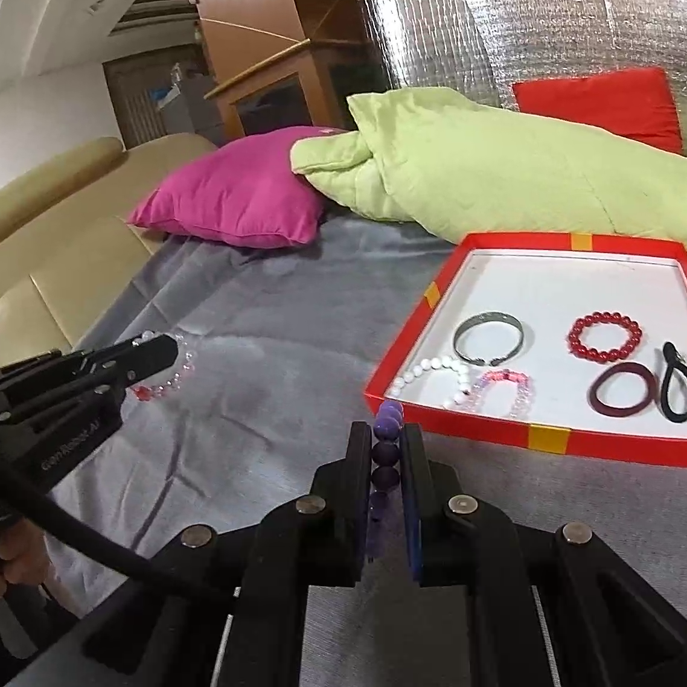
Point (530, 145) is 13 cm above the bed.
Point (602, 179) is 10 cm above the bed.
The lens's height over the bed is 21 cm.
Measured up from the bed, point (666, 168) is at 11 cm.
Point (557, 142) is 14 cm above the bed.
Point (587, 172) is 11 cm above the bed.
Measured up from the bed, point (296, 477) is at 0 cm.
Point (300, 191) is 11 cm above the bed.
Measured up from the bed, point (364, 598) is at 0 cm.
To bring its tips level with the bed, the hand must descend 10 cm.
